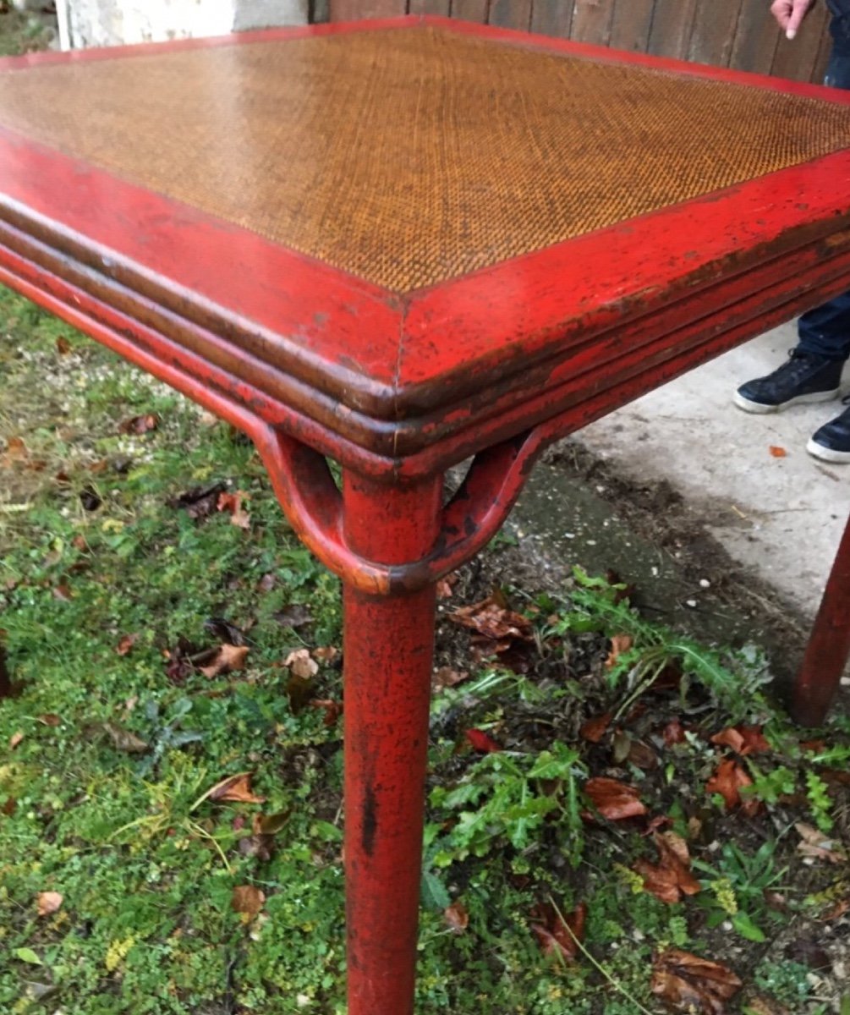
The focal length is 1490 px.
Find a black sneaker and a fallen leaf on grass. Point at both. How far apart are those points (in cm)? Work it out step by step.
Black sneaker: at (792, 384), depth ≈ 305.3 cm
Fallen leaf on grass: at (494, 621), depth ≈ 250.6 cm
Difference in the image plane ≈ 77.6 cm
Depth difference = 305.3 - 250.6 = 54.7 cm
Total distance = sqrt(difference in the image plane^2 + depth difference^2) = sqrt(77.6^2 + 54.7^2) = 94.9 cm
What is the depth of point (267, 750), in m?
2.32
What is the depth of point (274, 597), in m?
2.57
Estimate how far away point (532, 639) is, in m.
2.48
